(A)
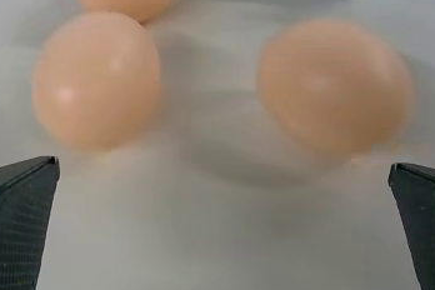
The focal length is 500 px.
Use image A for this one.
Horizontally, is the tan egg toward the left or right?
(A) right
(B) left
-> (B) left
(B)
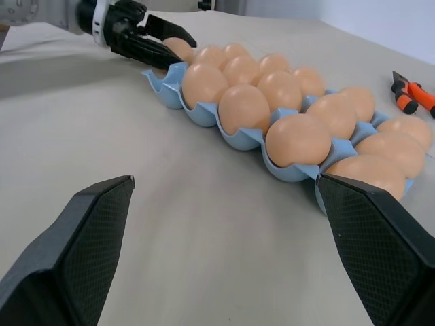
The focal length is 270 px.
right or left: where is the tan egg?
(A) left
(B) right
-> (B) right
